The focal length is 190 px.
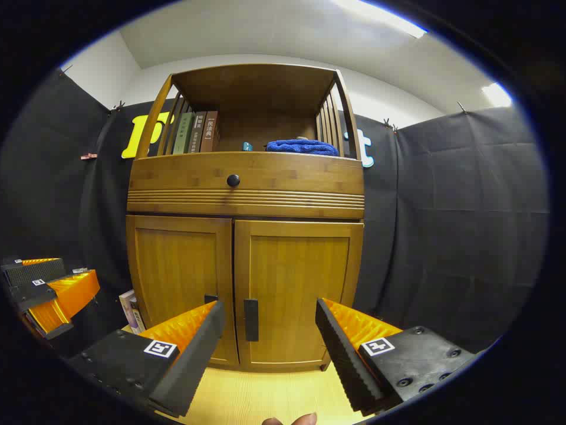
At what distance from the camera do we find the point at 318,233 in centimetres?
35.2

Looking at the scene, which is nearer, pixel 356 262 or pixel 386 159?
pixel 356 262

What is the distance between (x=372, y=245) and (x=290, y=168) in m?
0.875

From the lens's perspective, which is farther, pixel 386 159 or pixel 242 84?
pixel 386 159

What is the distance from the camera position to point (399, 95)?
117.3 cm

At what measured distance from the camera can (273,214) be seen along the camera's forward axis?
0.351 metres

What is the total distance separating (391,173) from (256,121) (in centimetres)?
87.6

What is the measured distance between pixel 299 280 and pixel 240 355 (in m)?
0.281

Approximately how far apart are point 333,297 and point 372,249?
2.545 feet

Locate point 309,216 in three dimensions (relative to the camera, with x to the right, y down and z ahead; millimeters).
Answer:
(50, 9, 358)

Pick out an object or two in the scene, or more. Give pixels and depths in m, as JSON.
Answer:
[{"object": "tall bamboo double-door shoe cabinet", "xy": [245, 236], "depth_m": 0.341}]

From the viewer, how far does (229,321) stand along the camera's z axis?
33.7cm

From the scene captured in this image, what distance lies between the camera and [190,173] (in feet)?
1.120

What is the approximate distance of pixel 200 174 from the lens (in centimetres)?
34.4

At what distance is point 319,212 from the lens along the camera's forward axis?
14.18 inches

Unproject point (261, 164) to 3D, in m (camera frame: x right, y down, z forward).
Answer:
(-0.041, -0.106, 0.361)

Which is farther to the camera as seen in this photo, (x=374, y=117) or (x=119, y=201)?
(x=374, y=117)

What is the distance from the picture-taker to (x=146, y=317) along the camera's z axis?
312mm
